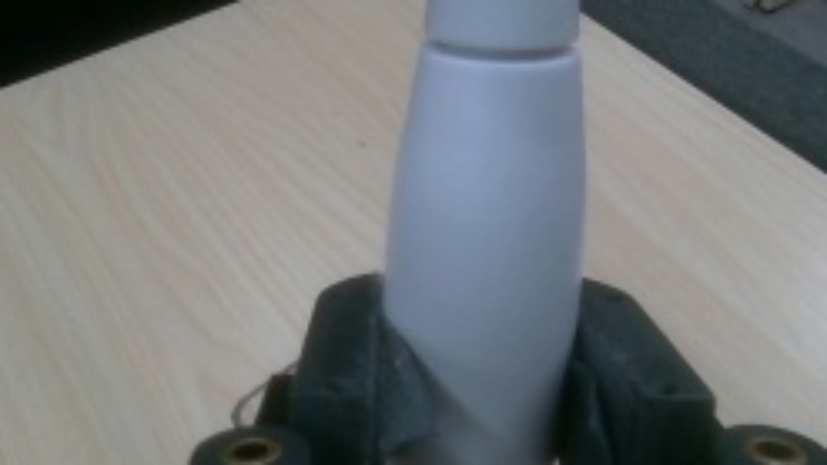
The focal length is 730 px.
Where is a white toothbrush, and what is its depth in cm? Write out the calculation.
Location: (483, 269)
Endpoints: (383, 279), (580, 288)
Apparent size = √((580 − 383)² + (288 − 279)²) = 197 px
Real size ≈ 2.4 cm
Depth = focal length × real size ÷ apparent size = 730 × 2.4 ÷ 197 = 8.9 cm
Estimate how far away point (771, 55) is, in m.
1.484
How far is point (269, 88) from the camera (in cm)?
47.6
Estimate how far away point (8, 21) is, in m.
0.520
